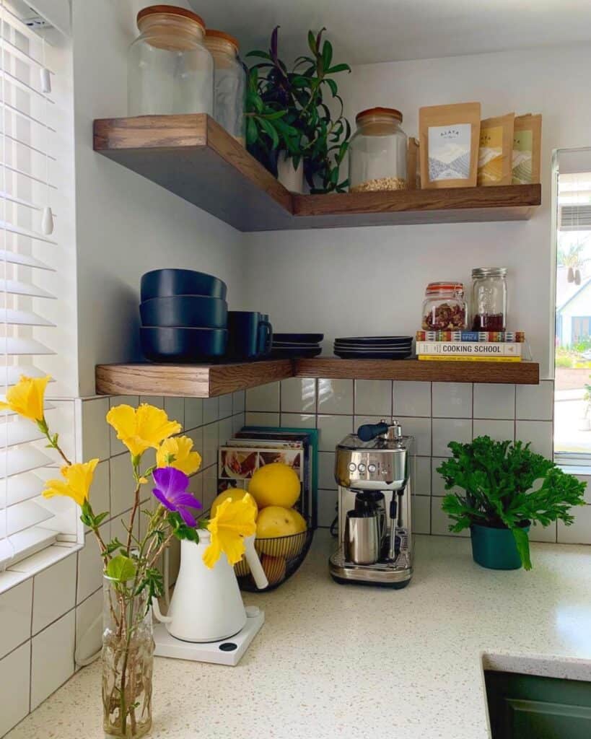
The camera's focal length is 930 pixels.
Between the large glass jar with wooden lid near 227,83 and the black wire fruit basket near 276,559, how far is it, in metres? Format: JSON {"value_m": 0.900}
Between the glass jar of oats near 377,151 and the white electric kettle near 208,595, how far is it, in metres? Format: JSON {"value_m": 1.002}
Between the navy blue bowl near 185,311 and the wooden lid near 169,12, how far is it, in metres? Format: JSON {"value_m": 0.494}
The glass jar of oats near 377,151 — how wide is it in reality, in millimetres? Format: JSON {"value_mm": 121}
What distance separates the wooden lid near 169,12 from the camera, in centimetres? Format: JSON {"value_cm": 152.1}
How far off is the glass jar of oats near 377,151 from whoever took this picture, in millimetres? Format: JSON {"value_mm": 1969}
